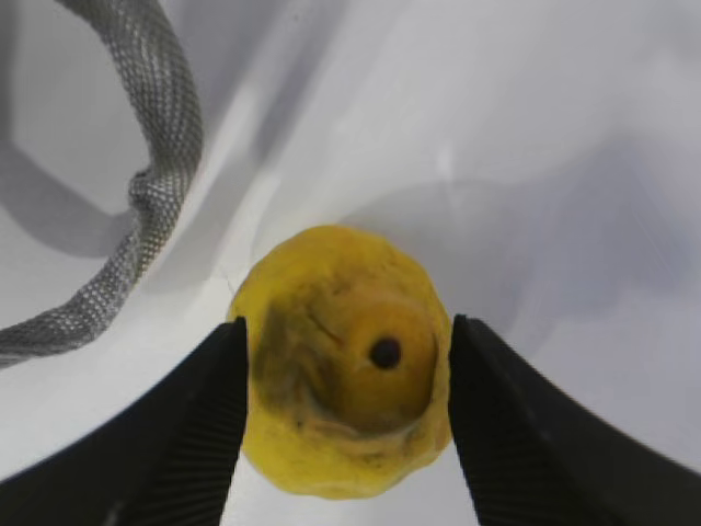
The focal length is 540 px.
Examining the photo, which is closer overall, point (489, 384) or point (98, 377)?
point (489, 384)

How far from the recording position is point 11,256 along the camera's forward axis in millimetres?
171

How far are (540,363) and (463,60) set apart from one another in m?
0.109

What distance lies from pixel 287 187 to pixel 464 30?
7.7 centimetres

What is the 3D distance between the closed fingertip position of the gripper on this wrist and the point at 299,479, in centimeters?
3.0

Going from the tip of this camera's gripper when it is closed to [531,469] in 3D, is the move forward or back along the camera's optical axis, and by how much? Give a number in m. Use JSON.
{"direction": "back", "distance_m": 0.047}

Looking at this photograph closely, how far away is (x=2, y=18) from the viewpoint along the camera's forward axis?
0.537 ft

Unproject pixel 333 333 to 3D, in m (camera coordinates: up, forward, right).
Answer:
(-0.020, 0.116, -0.004)

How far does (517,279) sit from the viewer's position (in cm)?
18.9

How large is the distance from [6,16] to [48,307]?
0.090m

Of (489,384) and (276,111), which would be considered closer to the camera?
(489,384)

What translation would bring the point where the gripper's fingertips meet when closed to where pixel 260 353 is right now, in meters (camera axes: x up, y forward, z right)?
(0.000, 0.002, -0.020)

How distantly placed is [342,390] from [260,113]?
98 millimetres

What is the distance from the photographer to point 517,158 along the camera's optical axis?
0.183m

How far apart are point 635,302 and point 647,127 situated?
6.2 cm

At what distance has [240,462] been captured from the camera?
0.187 meters

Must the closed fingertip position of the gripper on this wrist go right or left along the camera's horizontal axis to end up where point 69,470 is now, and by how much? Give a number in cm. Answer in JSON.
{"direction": "left", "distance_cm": 3.3}

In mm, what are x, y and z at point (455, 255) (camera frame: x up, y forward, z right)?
(-4, 185, 35)

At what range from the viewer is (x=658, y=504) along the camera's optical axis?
0.058 meters

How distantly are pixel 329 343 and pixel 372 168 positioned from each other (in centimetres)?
7.9

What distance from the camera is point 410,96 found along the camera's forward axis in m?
0.178

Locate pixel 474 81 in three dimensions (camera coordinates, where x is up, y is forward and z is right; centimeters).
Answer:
(5.3, 17.8, 4.0)

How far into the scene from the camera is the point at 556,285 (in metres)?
0.191

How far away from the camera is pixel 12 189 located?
0.169 meters

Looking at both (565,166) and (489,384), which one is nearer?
(489,384)
